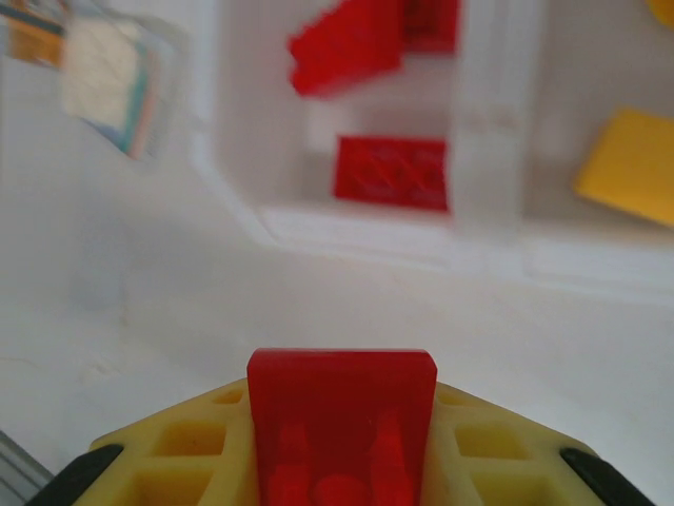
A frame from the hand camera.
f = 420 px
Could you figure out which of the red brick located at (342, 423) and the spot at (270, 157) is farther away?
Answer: spot at (270, 157)
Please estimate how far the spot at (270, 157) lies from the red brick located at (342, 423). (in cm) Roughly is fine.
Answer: 16
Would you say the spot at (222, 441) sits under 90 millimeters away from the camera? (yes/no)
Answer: yes
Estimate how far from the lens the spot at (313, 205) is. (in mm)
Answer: 201
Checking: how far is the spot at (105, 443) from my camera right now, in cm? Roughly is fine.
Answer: 6
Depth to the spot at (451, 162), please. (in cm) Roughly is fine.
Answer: 13
